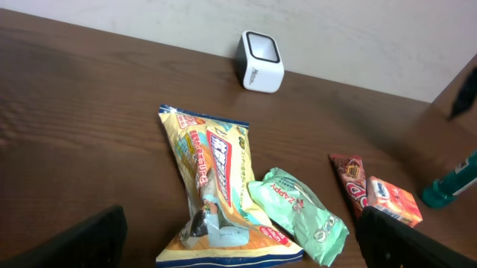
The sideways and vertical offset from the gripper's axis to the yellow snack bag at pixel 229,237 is 0.8 centimeters to the left and 8.7 centimeters down.
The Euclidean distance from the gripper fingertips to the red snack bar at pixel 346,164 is 33.9 centimeters.
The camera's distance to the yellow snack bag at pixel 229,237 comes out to 19.4 centimeters.
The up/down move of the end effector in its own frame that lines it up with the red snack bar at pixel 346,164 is 14.1 centimeters down.
